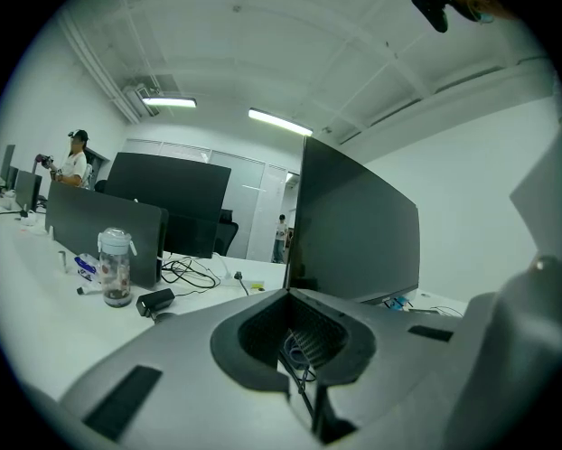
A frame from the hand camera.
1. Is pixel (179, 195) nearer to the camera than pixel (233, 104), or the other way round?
Pixel (179, 195)
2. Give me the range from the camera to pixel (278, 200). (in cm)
284.0 centimetres
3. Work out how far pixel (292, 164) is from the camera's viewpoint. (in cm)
292.3 centimetres
